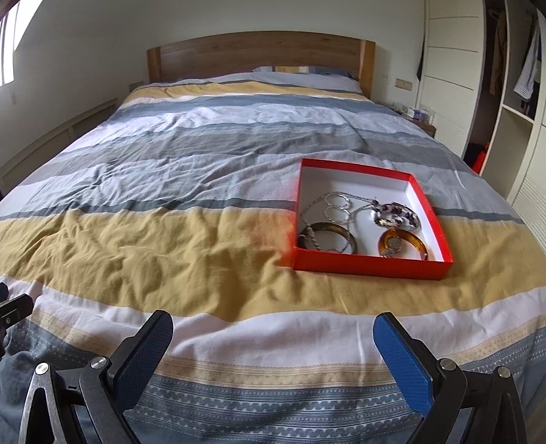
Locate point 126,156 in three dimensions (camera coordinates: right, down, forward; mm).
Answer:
(-395, -188, 534)

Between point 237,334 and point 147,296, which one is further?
point 147,296

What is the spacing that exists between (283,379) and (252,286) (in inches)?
4.17

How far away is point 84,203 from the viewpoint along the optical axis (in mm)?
365

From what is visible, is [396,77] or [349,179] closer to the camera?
[349,179]

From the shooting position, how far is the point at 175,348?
0.549 ft

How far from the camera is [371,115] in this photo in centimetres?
86.5

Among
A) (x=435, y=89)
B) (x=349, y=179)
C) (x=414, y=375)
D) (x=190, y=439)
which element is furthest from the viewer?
(x=435, y=89)

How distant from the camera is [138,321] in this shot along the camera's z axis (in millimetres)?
194

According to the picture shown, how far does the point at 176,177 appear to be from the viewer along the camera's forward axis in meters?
0.420

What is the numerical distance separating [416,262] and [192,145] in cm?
53.9

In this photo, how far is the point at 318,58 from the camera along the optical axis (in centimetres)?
149.9

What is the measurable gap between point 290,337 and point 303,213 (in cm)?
19.3

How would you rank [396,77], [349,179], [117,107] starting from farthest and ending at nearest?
[117,107], [396,77], [349,179]

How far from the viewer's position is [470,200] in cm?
37.1

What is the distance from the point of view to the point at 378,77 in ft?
5.250

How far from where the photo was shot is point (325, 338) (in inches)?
7.12

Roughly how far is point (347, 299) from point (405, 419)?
0.137m

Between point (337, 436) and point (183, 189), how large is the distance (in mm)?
402

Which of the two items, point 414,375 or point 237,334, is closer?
point 414,375

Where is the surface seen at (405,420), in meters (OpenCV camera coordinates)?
(0.109, 0.156, 0.116)

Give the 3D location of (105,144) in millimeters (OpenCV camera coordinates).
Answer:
(-602, -299, 667)

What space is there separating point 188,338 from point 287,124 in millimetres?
642
